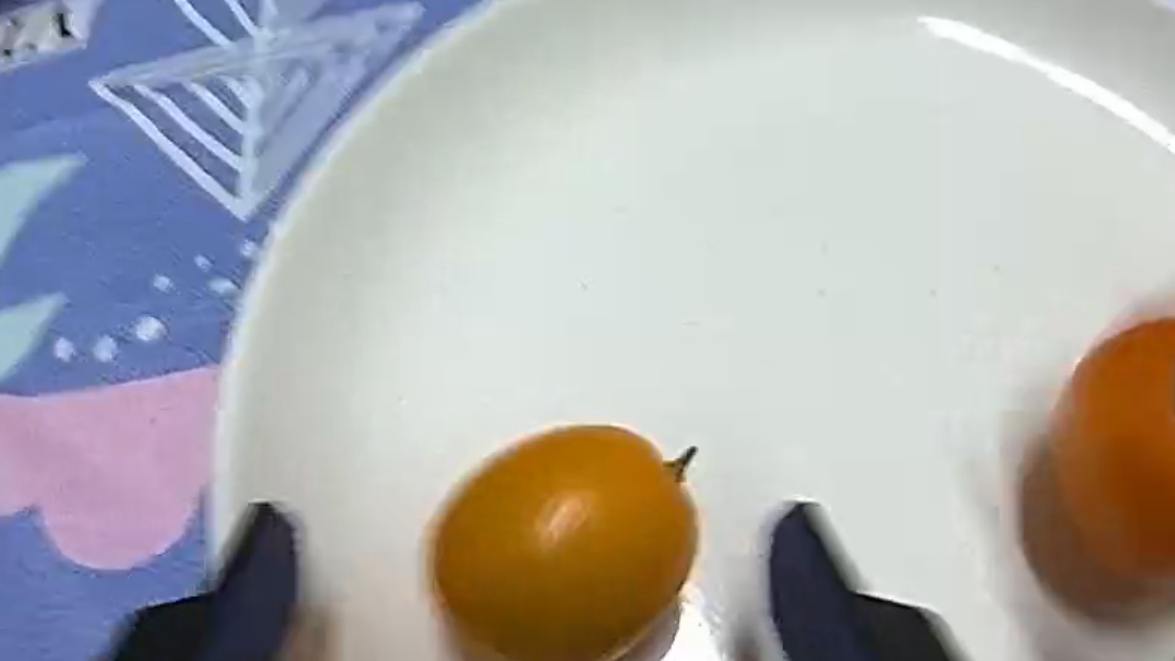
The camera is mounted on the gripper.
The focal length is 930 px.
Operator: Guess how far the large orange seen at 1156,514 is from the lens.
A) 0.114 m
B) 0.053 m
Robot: A)
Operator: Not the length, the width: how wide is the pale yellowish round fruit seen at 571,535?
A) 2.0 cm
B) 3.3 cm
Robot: B)
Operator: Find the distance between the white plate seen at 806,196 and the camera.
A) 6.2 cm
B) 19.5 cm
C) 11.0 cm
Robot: B)
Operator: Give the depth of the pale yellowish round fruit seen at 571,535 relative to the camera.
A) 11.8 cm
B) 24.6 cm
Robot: A)
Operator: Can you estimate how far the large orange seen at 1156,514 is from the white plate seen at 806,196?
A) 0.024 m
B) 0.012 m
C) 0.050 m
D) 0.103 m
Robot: D)
